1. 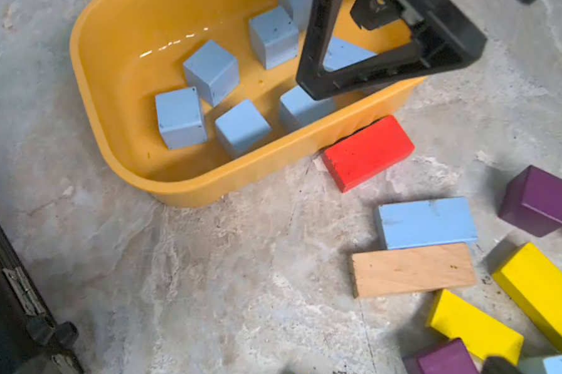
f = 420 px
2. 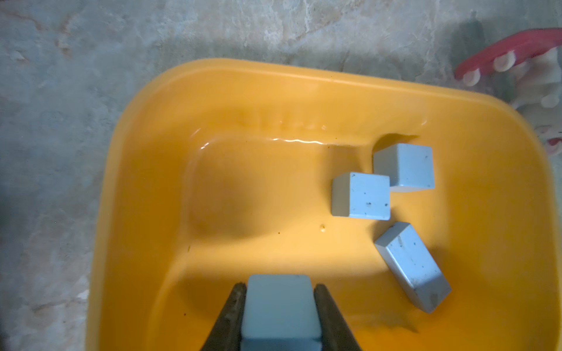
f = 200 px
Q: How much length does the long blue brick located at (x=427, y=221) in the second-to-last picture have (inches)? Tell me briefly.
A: 2.5 inches, roughly.
